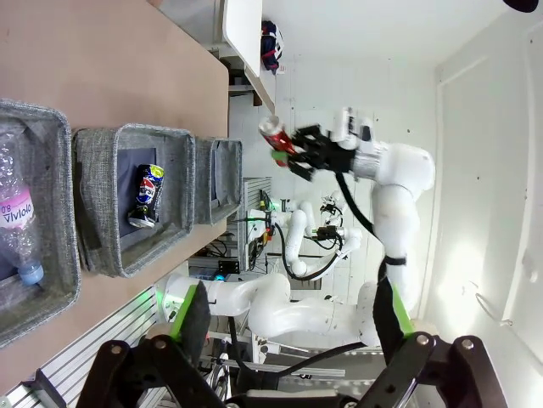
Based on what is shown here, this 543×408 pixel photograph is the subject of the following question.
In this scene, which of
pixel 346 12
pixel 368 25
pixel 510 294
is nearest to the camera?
pixel 510 294

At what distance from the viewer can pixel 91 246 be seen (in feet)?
1.299

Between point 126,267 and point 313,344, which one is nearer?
point 126,267

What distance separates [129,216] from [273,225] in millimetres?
1695

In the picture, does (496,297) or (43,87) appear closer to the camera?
(43,87)

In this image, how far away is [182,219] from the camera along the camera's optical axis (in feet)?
2.137

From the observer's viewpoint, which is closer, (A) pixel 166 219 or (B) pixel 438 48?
(A) pixel 166 219

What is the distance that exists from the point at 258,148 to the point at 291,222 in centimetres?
177.7

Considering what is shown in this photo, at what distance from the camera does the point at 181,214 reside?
2.138 ft

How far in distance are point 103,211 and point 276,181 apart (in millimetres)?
3196

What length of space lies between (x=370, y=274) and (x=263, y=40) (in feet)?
9.012

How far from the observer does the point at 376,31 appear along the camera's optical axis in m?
2.346

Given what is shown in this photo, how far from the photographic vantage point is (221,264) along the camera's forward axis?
210.2 centimetres

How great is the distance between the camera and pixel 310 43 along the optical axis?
112.73 inches

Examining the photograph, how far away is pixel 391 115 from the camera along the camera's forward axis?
10.573 feet

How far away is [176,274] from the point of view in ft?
3.186

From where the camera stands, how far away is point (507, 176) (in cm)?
180.2

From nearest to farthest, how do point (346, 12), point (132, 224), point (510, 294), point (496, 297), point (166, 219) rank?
point (132, 224), point (166, 219), point (510, 294), point (496, 297), point (346, 12)

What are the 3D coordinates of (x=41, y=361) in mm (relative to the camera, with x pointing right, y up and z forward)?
(-320, -208, 293)

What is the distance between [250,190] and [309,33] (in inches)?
65.99

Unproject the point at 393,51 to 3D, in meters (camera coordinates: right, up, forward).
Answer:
(1.221, 1.626, 2.747)

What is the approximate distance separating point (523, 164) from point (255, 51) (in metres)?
1.860

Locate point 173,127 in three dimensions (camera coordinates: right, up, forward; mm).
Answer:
(-242, 193, 687)
